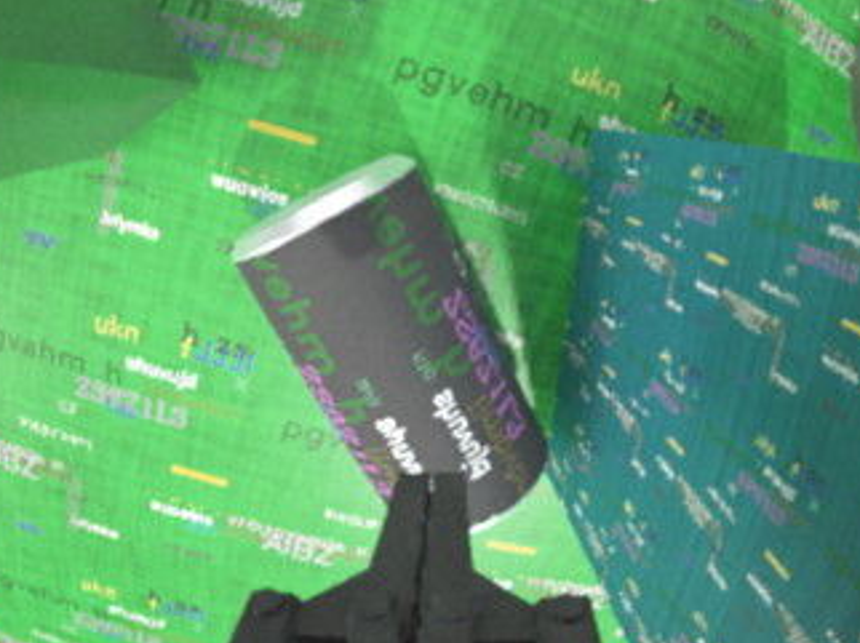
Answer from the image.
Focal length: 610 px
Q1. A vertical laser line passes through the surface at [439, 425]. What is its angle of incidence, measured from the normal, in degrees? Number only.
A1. 8

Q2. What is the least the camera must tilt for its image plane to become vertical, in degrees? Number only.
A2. 71

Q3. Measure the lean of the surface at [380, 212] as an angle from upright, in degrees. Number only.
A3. 57

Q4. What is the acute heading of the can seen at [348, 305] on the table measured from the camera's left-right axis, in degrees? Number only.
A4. 64

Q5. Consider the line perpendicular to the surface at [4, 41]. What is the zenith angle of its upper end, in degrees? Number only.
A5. 90

